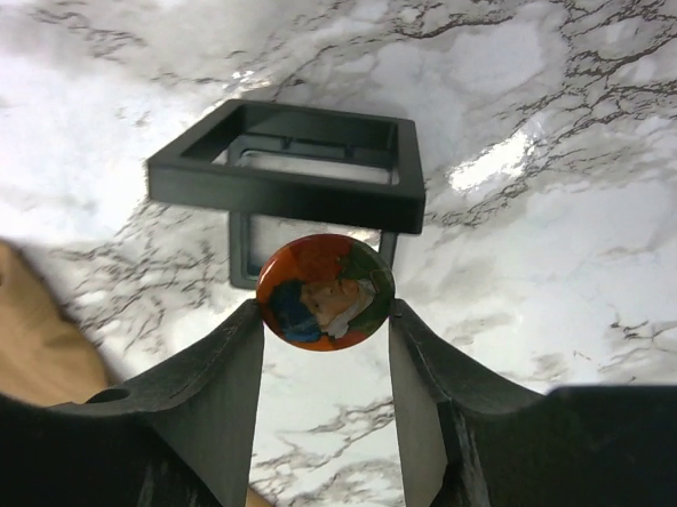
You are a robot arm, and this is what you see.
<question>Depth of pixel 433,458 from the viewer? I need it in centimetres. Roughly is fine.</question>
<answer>7 centimetres</answer>
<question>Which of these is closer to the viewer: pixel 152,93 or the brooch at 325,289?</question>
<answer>The brooch at 325,289</answer>
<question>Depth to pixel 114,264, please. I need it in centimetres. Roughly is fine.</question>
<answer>21 centimetres</answer>
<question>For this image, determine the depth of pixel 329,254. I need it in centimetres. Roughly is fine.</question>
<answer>14 centimetres</answer>
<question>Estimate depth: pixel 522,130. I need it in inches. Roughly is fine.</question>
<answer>7 inches</answer>
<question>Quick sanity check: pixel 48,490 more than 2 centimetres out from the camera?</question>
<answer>Yes</answer>
